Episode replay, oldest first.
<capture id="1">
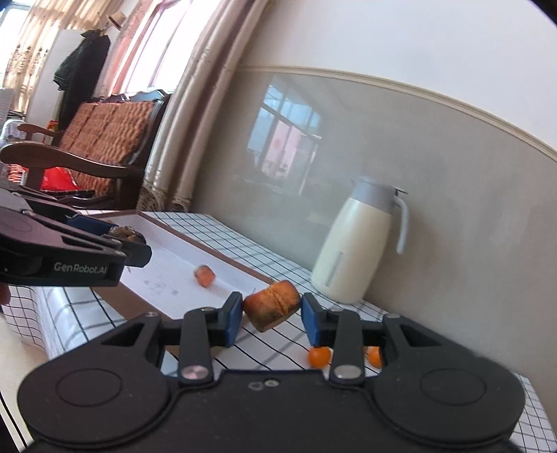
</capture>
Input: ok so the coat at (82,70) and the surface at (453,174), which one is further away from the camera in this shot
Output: the coat at (82,70)
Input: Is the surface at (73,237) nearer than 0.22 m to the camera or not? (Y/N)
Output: Y
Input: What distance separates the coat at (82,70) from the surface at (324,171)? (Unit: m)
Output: 2.358 m
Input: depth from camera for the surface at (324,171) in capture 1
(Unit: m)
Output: 0.679 m
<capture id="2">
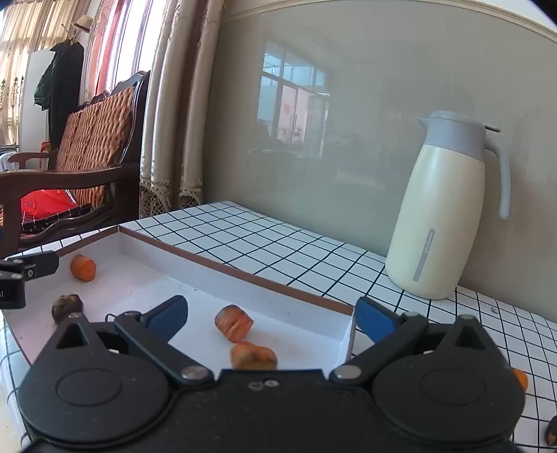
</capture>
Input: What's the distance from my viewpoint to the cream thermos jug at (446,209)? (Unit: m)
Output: 0.294 m
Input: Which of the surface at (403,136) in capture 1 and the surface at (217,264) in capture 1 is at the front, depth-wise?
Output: the surface at (217,264) in capture 1
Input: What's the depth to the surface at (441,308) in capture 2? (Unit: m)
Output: 0.314 m
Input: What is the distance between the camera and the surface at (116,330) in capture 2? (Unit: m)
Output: 0.073 m
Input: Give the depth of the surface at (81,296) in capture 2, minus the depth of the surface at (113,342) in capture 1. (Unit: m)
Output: 0.174 m
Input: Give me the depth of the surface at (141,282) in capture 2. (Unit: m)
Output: 0.291 m
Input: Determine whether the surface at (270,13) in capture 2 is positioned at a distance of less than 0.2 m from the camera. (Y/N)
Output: N
